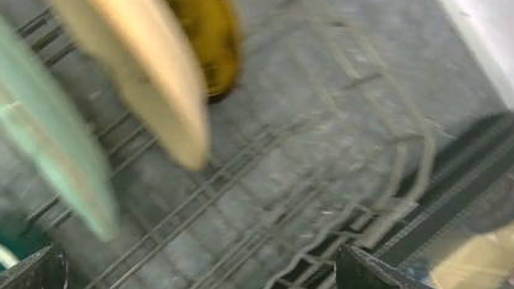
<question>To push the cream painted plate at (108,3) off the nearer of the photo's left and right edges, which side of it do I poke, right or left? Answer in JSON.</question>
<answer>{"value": "right"}</answer>
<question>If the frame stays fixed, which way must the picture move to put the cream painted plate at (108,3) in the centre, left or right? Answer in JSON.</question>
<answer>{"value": "right"}</answer>
